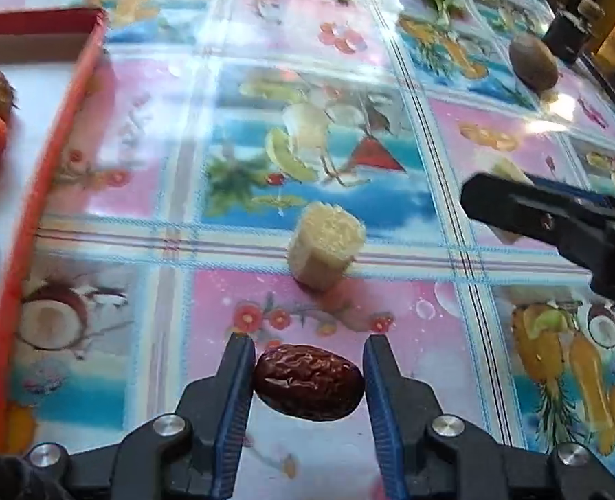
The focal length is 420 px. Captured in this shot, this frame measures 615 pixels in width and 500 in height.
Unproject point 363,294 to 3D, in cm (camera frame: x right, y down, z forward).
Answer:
(2.4, 1.9, 18.2)

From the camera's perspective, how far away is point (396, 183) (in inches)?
8.85

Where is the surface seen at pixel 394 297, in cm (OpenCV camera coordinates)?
(3.8, 2.1, 18.5)

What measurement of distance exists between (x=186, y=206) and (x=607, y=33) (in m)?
1.485

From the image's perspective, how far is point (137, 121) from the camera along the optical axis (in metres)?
0.208

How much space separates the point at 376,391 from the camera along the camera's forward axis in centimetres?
9.3

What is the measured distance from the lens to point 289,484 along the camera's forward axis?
0.435ft

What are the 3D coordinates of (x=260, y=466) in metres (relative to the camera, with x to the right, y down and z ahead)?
(-0.017, 0.076, 0.134)

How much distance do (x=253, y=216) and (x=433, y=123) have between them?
14.6 centimetres

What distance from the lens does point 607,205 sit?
15.2 centimetres

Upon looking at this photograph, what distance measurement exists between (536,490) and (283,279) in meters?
0.132

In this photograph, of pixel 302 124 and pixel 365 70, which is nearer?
pixel 302 124

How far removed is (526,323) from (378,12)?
12.09 inches

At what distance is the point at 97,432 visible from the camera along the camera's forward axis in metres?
0.126

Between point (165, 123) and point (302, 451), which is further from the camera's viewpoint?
point (165, 123)

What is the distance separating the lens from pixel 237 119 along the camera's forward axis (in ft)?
0.733

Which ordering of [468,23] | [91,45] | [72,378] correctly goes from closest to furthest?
[72,378] < [91,45] < [468,23]

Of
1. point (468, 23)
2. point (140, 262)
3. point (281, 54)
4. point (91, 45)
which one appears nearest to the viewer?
point (140, 262)

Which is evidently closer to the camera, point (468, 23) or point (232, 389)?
point (232, 389)

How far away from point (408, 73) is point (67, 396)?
0.296 metres

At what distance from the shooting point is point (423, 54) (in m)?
0.316

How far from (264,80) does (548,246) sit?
0.203 metres

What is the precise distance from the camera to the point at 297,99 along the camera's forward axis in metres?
0.244
